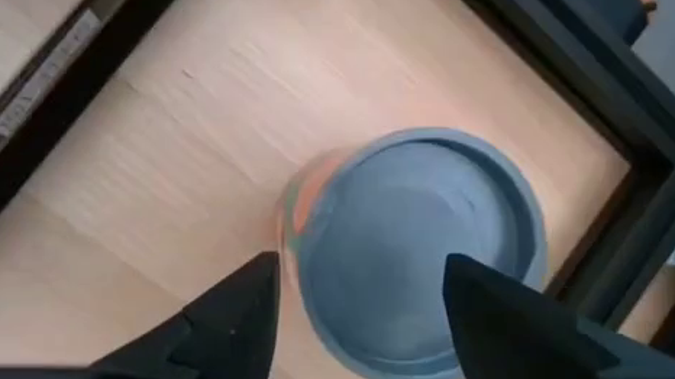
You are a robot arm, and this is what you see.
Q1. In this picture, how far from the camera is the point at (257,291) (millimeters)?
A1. It's 83 millimeters away.

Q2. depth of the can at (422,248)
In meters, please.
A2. Maybe 0.117 meters.

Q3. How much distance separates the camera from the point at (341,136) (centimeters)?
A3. The point at (341,136) sits about 16.3 centimeters away.

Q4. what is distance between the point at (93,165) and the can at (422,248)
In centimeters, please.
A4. 10.3 centimeters

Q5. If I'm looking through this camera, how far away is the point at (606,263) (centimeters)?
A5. It's about 16.9 centimeters away.

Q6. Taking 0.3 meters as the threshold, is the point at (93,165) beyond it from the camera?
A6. no

